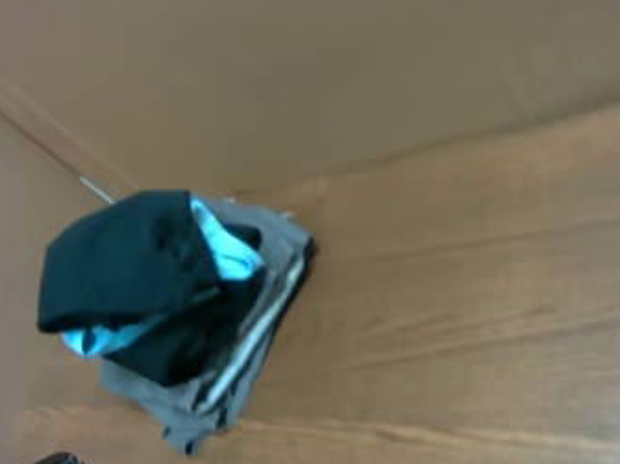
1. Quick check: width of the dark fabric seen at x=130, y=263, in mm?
177 millimetres
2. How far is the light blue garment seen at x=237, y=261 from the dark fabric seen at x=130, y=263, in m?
0.115 metres
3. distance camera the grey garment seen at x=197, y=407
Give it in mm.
671 millimetres
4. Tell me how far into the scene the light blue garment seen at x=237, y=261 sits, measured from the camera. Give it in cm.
69.2 centimetres
